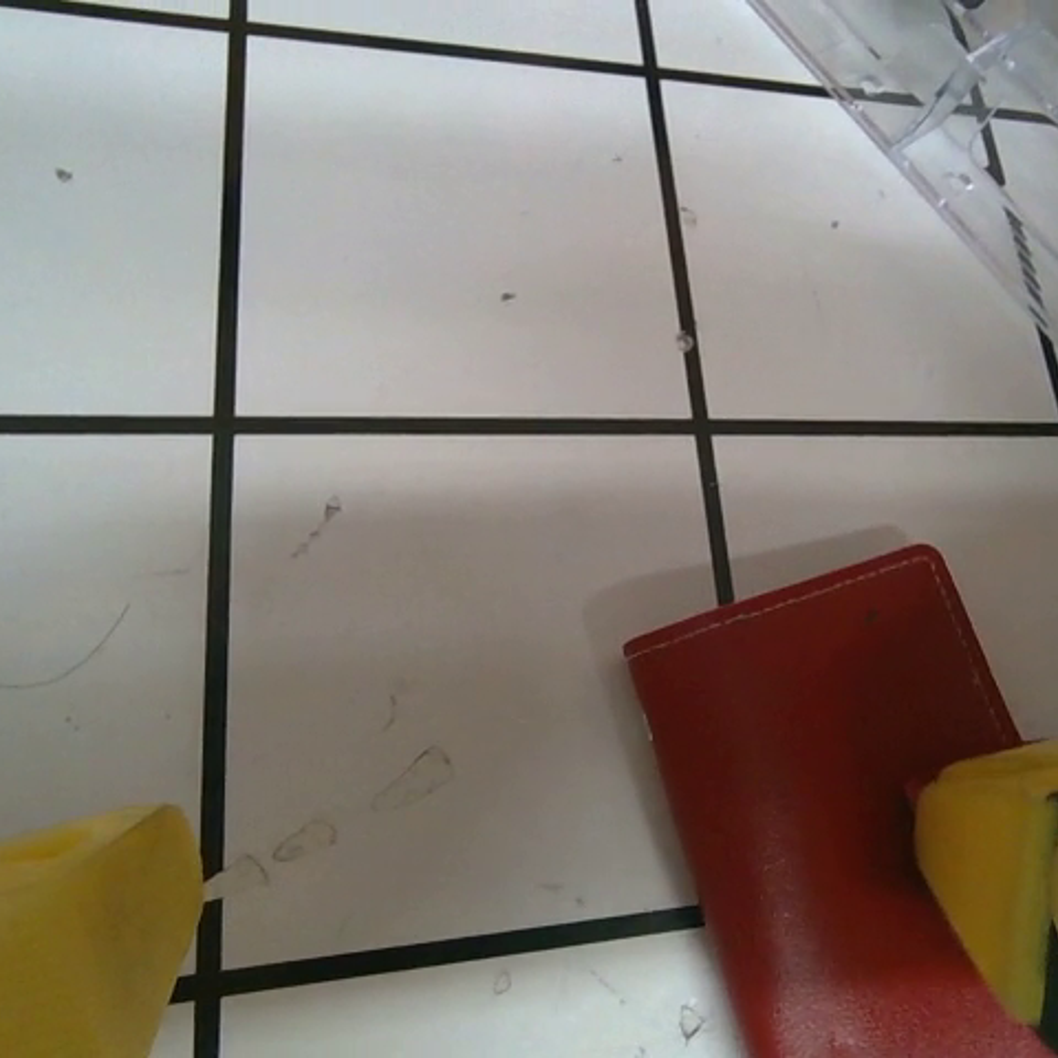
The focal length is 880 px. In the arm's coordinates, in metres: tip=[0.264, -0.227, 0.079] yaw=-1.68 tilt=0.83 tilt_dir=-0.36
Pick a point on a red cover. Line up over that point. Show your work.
Red cover: at (801, 704)
Going straight down, the gripper lands at: (519, 846)
Error right in the picture ≈ 0.053 m
Error up in the picture ≈ 0.027 m
Picture right, in the arm's axes = (cos(yaw), sin(yaw)) = (cos(-1.68), sin(-1.68)) = (-0.109, -0.994)
Picture up, in the arm's axes = (-sin(yaw), cos(yaw)) = (0.994, -0.109)
Move = error right * picture right + error up * picture up = 0.053 * (-0.109, -0.994) + 0.027 * (0.994, -0.109) = (0.021, -0.056) m
Target = tip + move = (0.264, -0.227) + (0.021, -0.056) = (0.285, -0.283) m
Length of the move = sqrt(0.021^2 + (-0.056)^2) = 0.060 m
Lined up already (within 0.02 m)? 0.060 >= 0.02, so no
